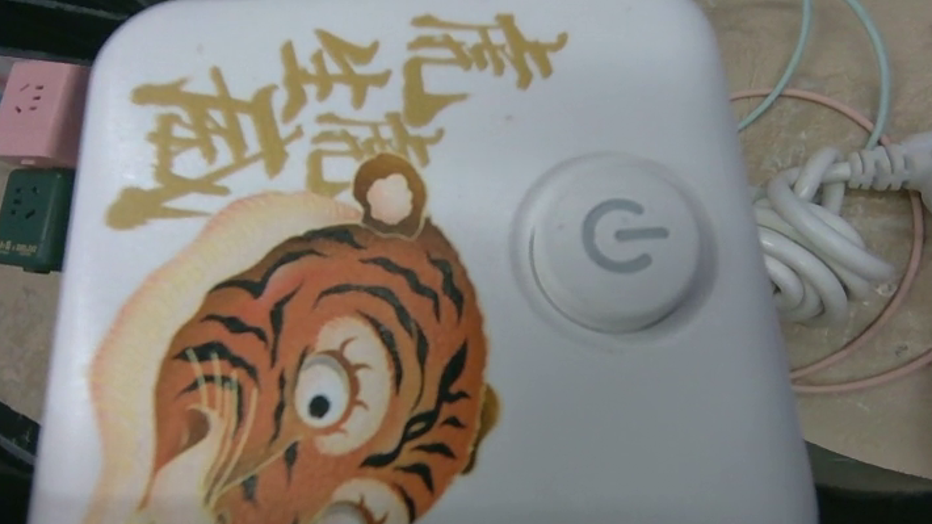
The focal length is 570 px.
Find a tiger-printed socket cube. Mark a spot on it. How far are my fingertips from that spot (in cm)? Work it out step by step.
Where the fingertips would meet: at (503, 371), depth ~ 14.8 cm
Tiger-printed socket cube: at (416, 275), depth ~ 6.0 cm
Ahead = object depth - fingertip depth = 6.0 - 14.8 = -8.8 cm
Right of the fingertips ~ -0.8 cm
Down from the fingertips ~ -2.6 cm
Distance = sqrt(ahead**2 + right**2 + down**2) = sqrt((-8.8)**2 + (-0.8)**2 + (-2.6)**2) = 9.2 cm
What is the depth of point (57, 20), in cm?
16.3
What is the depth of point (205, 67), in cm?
6.7
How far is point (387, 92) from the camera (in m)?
0.066
